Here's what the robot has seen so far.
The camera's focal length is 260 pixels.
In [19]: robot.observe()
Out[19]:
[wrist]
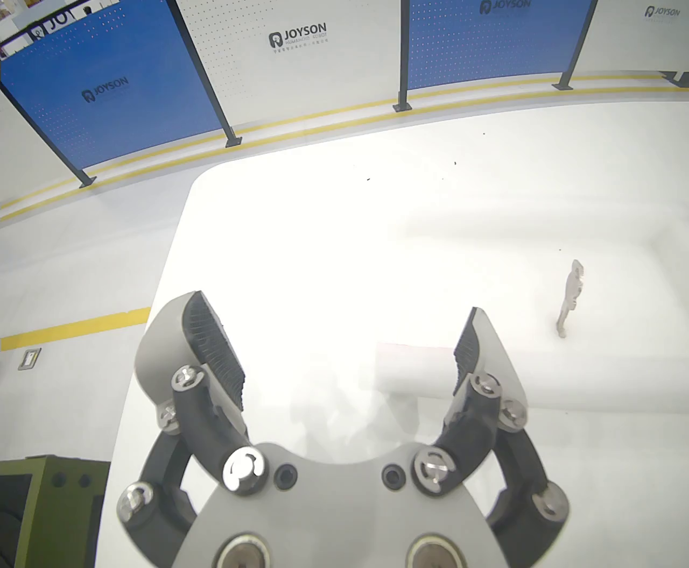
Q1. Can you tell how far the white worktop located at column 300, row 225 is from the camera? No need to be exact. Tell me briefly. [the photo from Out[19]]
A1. I'd estimate 28 cm.

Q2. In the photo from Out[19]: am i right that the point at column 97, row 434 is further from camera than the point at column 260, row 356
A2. Yes.

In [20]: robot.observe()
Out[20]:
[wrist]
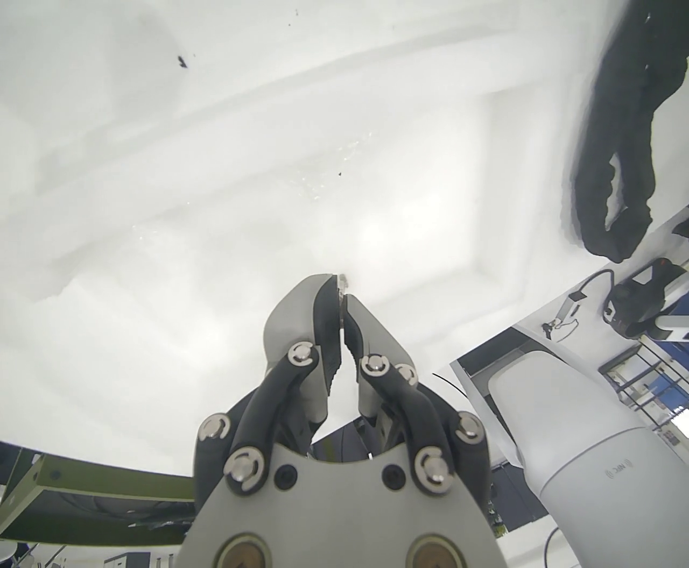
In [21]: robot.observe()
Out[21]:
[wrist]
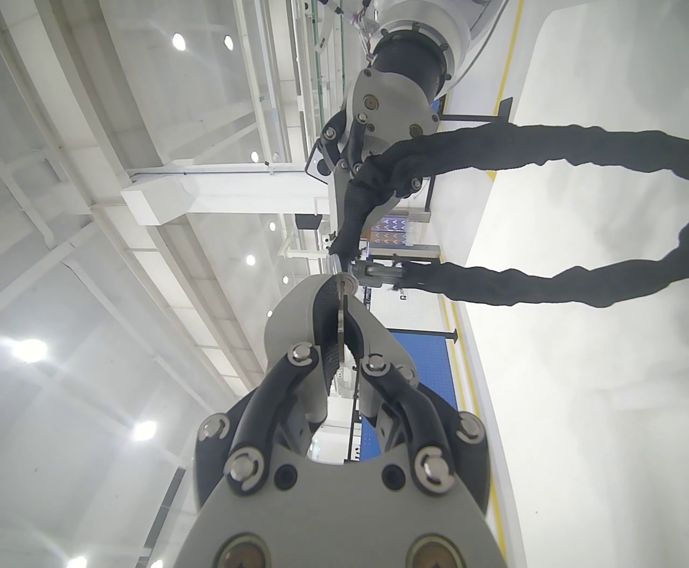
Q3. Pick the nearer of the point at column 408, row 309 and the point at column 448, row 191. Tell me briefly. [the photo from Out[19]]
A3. The point at column 408, row 309 is closer to the camera.

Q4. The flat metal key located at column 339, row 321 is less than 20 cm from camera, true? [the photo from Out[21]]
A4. Yes.

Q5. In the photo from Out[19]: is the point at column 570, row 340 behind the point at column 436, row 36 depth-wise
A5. No.

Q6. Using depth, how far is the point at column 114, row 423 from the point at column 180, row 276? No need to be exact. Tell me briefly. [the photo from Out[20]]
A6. Around 17 cm.

